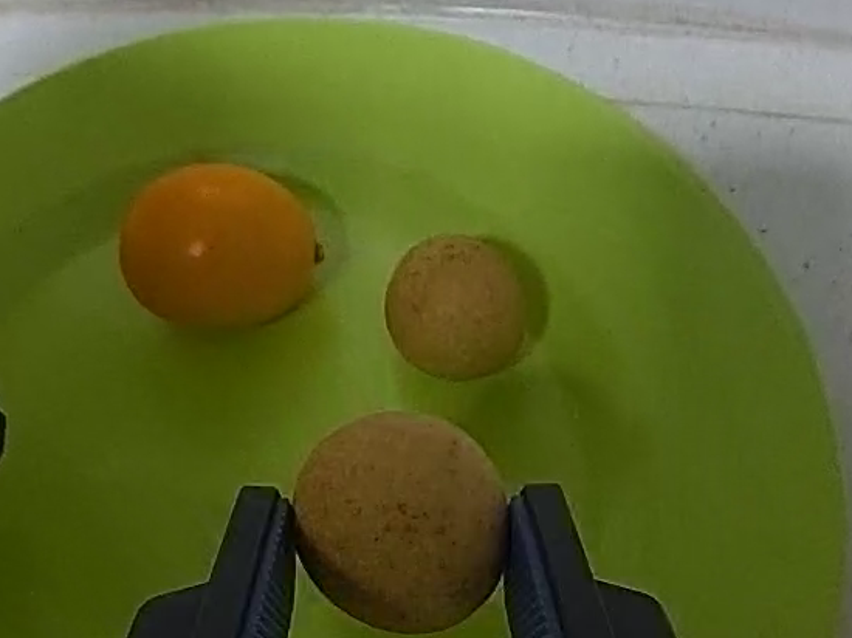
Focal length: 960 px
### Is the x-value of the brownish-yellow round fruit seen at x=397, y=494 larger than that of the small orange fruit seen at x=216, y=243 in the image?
yes

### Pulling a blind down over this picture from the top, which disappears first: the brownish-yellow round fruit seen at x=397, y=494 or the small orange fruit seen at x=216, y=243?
the small orange fruit

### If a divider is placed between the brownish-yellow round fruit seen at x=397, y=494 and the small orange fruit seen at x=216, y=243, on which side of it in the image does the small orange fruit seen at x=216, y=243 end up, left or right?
left

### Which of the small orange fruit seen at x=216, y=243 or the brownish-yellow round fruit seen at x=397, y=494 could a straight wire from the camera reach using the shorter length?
the brownish-yellow round fruit

